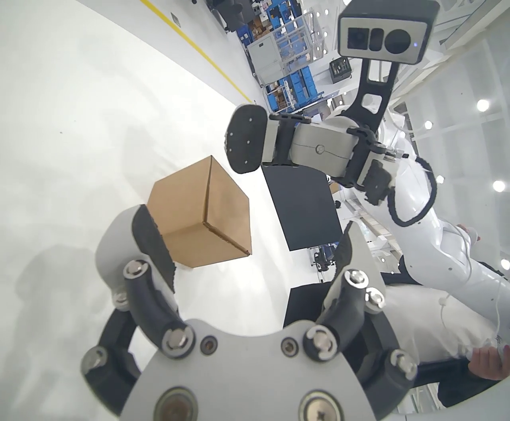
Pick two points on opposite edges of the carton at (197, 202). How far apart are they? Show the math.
Actual size: about 10.6 cm
Edge pixels: (181, 169), (226, 261)
Size in pixels = sqrt((226 - 181)^2 + (261 - 169)^2) = 102 px
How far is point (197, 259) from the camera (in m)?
0.20
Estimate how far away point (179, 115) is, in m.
0.31
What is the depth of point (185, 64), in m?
1.79
